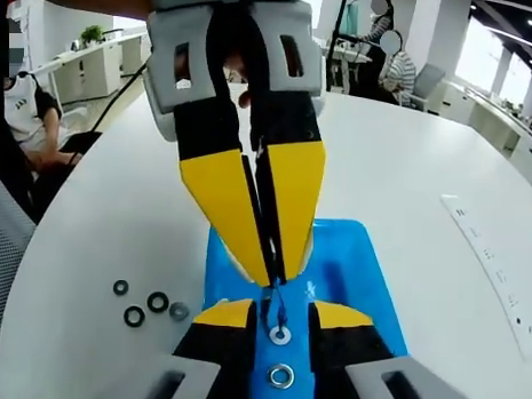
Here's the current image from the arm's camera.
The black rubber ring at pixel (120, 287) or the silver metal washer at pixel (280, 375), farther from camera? the black rubber ring
